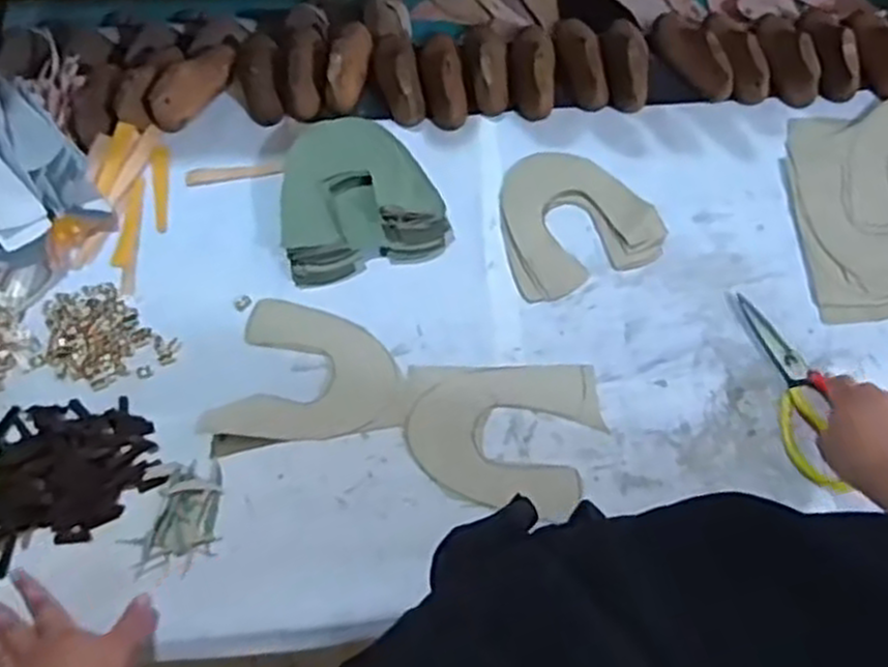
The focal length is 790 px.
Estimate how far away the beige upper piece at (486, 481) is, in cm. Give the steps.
Opposite edges: (403, 430), (608, 430)
Physical size ~ 19.5 cm
Size in the image = 608 - 403 = 205 px
Distance = focal length * physical size / size in the image = 790 * 19.5 / 205 = 75.1 cm
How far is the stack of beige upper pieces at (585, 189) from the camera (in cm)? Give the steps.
Opposite edges: (500, 227), (666, 227)
Physical size ~ 18.1 cm
Size in the image = 666 - 500 = 166 px
Distance = focal length * physical size / size in the image = 790 * 18.1 / 166 = 86.1 cm
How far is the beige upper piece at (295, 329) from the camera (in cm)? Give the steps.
Opposite edges: (209, 409), (387, 408)
Physical size ~ 17.9 cm
Size in the image = sqrt((387 - 209)**2 + (409 - 408)**2) = 178 px
Distance = focal length * physical size / size in the image = 790 * 17.9 / 178 = 79.4 cm
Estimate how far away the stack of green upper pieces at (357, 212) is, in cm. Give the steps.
Opposite edges: (280, 225), (451, 225)
Physical size ~ 18.8 cm
Size in the image = 451 - 280 = 171 px
Distance = focal length * physical size / size in the image = 790 * 18.8 / 171 = 86.9 cm
